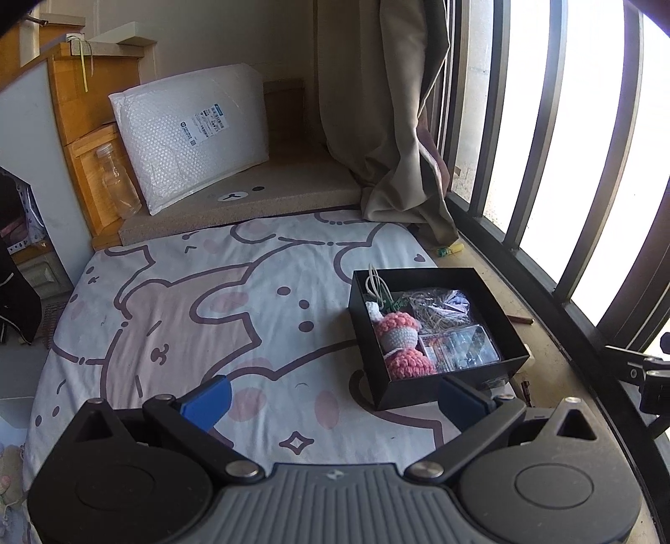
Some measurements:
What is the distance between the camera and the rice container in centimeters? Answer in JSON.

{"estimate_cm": null}

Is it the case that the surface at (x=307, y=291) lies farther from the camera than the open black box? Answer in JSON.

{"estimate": true}

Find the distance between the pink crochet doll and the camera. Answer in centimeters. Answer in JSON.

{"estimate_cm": 37.2}

